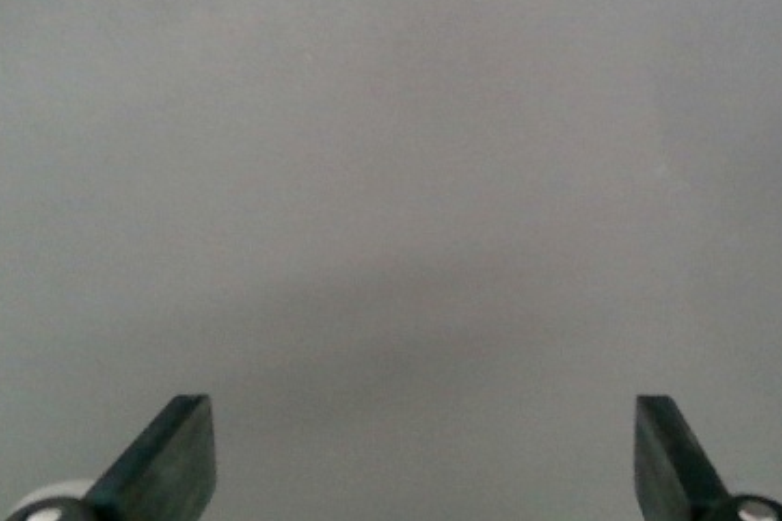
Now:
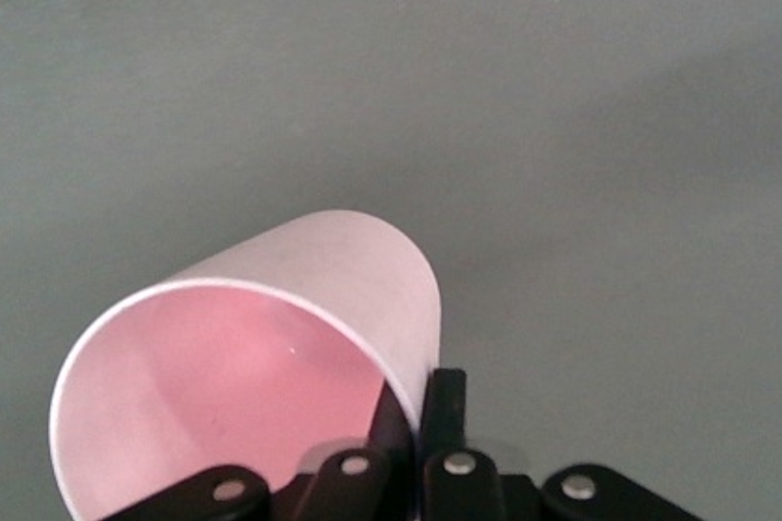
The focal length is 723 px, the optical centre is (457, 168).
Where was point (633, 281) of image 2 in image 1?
[503, 186]
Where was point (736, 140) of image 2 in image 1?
[576, 99]
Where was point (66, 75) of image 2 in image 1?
[168, 3]
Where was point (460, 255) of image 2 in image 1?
[392, 152]
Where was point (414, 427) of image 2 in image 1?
on the gripper
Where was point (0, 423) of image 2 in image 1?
[84, 226]
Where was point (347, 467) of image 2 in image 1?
on the gripper
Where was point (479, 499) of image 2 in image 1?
on the gripper
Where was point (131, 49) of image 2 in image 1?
out of view
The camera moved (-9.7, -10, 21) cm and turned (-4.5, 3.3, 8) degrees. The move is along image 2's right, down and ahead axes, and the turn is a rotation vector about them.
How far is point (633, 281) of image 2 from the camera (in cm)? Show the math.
Same point in image 1: (503, 186)
Lens distortion: small
Without the rotation = (503, 186) rotated by (4.5, -3.3, -8) degrees = (460, 126)
Parallax in x = 460 - 633 = -173 px
Pixels from centre = 460 - 457 = 3 px
Depth = (focal length · move right - pixels from centre · move ahead) / parallax = (723 · (-9.7) - 3 · 21) / (-173) = (-7013.1 - 63) / (-173) = -7076.1 / (-173) = 40.9 cm
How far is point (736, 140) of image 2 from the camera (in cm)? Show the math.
Same point in image 1: (576, 99)
Lens distortion: small
Without the rotation = (576, 99) rotated by (4.5, -3.3, -8) degrees = (520, 29)
Parallax in x = 520 - 736 = -216 px
Pixels from centre = 520 - 457 = 63 px
Depth = (focal length · move right - pixels from centre · move ahead) / parallax = (723 · (-9.7) - 63 · 21) / (-216) = (-7013.1 - 1323) / (-216) = -8336.1 / (-216) = 38.6 cm
